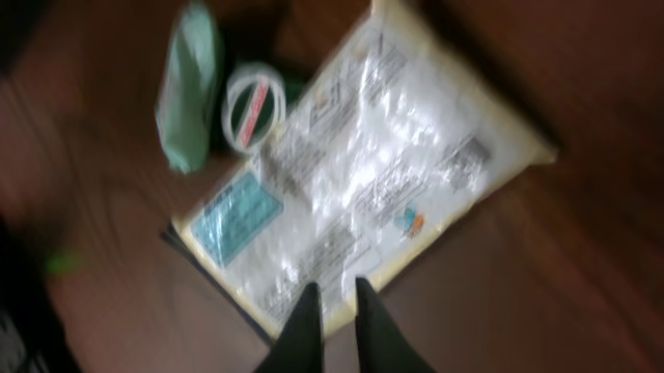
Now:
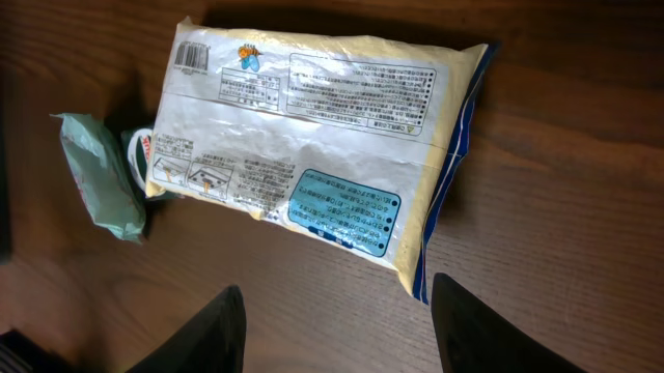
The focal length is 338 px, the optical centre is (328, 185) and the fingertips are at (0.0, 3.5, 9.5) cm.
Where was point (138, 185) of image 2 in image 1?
[221, 128]
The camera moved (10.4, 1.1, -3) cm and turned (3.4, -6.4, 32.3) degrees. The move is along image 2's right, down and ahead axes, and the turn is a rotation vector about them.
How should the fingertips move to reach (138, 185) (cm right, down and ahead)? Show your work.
Match in image 1: (221, 128)
Lens distortion: small
Without the rotation = (221, 128) rotated by (-3.4, 6.4, -32.3) degrees = (252, 202)
Disparity in x = 252 - 138 = 114 px
Pixels from centre = 252 - 328 = -76 px
Depth = (focal length × move right - pixels from centre × move ahead) / disparity = (338 × 10.4 - (-76) × (-3)) / 114 = (3515.2 - 228) / 114 = 3287.2 / 114 = 28.8 cm
Right of the camera ≈ -16.3 cm
Down from the camera ≈ 0.1 cm
Offset = (right, down, depth) - fingertips = (-16.3, 0.1, 28.8) - (0.0, 3.5, 9.5) = (-16.3, -3.4, 19.3) cm
Between the fingers? no
